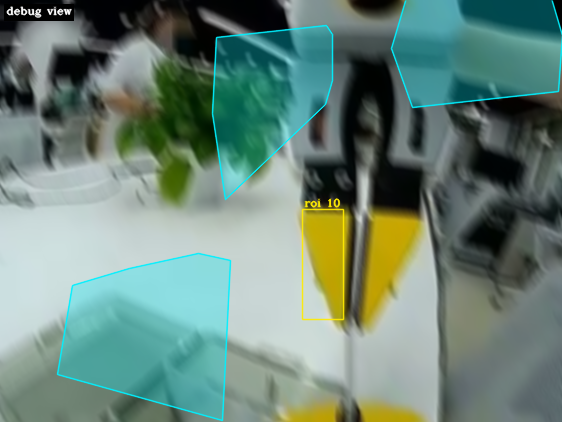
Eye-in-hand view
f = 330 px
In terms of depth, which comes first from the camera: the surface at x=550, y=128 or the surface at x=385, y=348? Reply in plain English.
Of the surface at x=550, y=128 and the surface at x=385, y=348, the camera is closer to the surface at x=385, y=348.

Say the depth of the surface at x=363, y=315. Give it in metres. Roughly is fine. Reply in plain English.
Along the camera's viewing axis, the surface at x=363, y=315 is 0.1 m out.

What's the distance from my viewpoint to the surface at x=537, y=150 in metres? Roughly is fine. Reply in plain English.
The surface at x=537, y=150 appears at a camera distance of 4.0 m.

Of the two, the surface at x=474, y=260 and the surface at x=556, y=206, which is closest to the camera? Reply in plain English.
In this photo, of the surface at x=474, y=260 and the surface at x=556, y=206, the one closer to the camera is the surface at x=556, y=206.

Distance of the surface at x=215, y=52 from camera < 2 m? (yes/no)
No.

